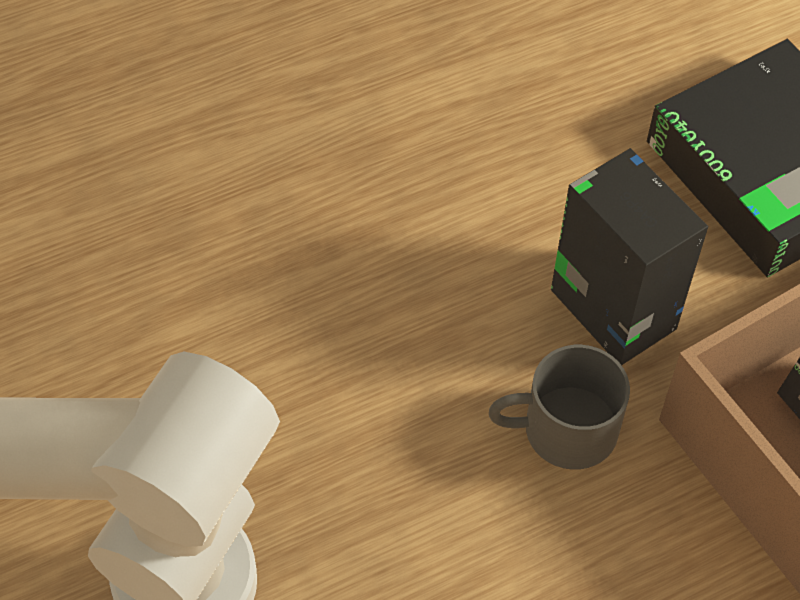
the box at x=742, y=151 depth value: 1.56 meters
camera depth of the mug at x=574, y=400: 1.47 meters
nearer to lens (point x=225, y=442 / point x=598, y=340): Point x=225, y=442
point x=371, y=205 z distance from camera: 1.59 meters
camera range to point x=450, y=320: 1.52 meters
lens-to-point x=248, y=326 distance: 1.51 meters
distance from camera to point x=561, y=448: 1.41 meters
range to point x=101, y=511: 1.41 meters
